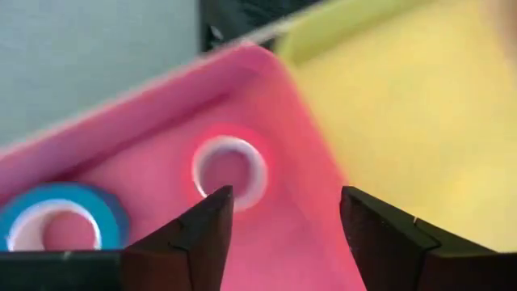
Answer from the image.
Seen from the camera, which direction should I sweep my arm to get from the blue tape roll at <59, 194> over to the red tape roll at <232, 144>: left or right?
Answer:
Right
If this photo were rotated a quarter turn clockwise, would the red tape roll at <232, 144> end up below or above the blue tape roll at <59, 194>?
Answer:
Below
